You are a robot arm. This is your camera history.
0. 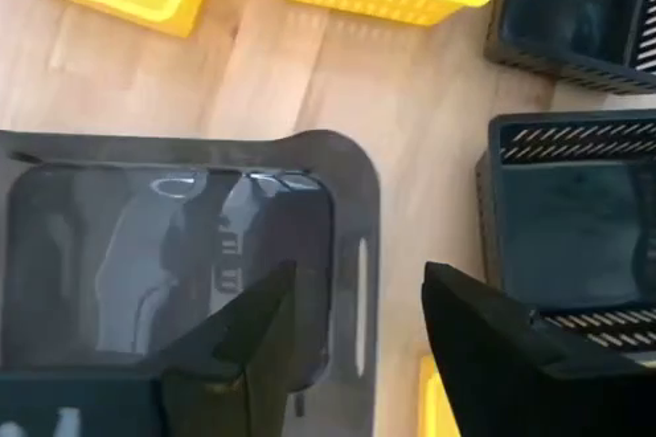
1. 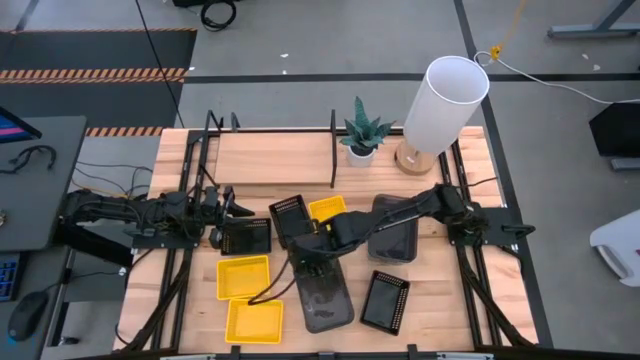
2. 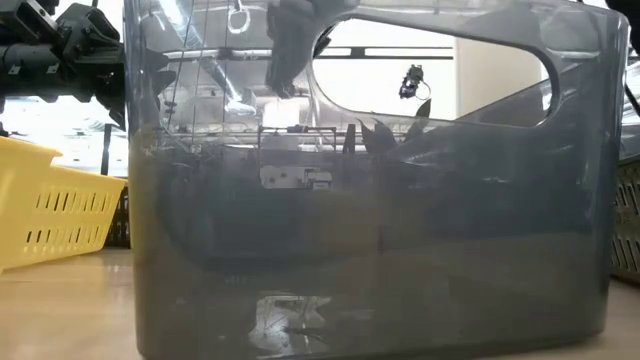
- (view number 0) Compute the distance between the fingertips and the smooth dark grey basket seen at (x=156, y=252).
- 16.2 cm
